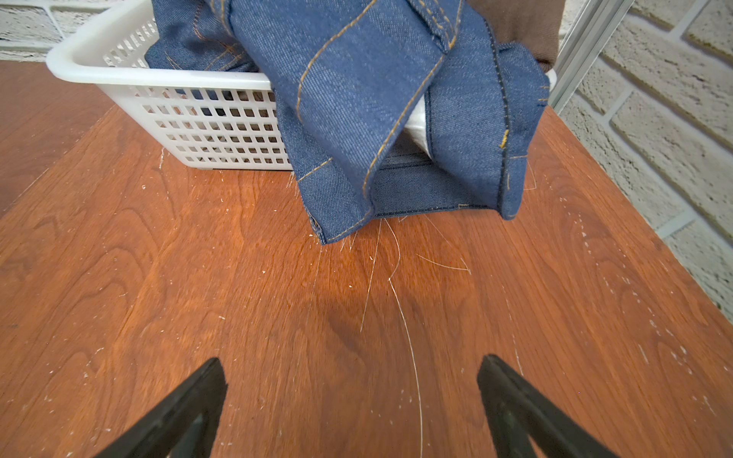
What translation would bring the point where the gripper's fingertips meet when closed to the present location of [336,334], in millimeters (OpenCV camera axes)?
(-10, 21, 81)

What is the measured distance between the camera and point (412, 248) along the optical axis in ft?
0.720

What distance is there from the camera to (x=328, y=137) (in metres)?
0.128

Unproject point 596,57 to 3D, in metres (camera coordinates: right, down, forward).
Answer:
(0.338, -0.216, 0.356)

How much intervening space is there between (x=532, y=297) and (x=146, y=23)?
407mm

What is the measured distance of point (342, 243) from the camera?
219 millimetres

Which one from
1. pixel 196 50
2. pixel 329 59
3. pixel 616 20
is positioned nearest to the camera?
pixel 329 59

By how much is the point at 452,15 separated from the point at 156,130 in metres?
0.224

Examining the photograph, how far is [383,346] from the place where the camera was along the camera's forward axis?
172 millimetres

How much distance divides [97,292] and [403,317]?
22.2cm

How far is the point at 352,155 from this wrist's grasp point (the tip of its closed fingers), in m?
0.087

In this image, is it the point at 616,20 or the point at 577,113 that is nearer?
the point at 616,20

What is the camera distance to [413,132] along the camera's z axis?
0.474 ft

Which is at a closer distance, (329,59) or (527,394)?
(527,394)

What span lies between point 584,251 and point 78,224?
1.447 ft

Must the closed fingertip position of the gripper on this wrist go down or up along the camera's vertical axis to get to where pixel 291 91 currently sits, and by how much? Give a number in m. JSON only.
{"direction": "up", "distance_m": 0.113}

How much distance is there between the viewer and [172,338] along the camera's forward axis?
0.558ft

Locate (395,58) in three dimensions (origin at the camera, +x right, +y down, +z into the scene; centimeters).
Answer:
(2.1, -7.5, 12.4)

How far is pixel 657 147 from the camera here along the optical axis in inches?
11.29

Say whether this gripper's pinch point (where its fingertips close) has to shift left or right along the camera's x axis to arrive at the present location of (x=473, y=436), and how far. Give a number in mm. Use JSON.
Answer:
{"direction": "right", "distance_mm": 70}

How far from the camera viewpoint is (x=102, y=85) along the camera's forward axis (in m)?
0.168

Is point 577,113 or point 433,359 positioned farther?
point 577,113

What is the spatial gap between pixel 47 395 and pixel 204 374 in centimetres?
15.6

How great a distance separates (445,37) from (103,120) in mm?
393

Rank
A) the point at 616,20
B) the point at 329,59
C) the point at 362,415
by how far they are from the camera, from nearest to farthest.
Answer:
1. the point at 329,59
2. the point at 362,415
3. the point at 616,20

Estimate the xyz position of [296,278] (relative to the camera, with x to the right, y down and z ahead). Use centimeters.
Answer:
(-4.4, 4.0, 19.8)

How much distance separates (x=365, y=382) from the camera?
0.159m
